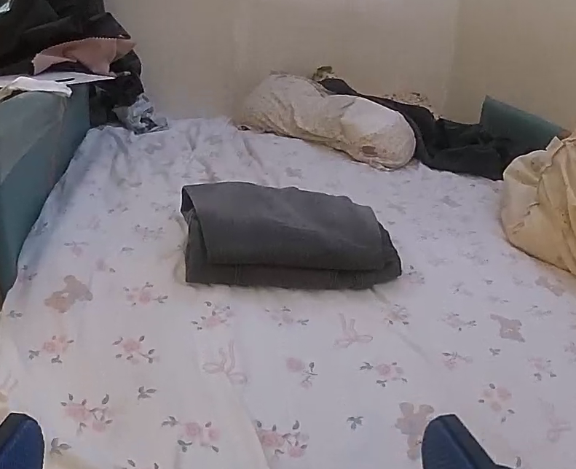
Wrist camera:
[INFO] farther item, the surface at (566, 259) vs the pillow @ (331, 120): the pillow @ (331, 120)
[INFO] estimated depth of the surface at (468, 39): 1632 mm
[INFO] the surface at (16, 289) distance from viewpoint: 469 mm
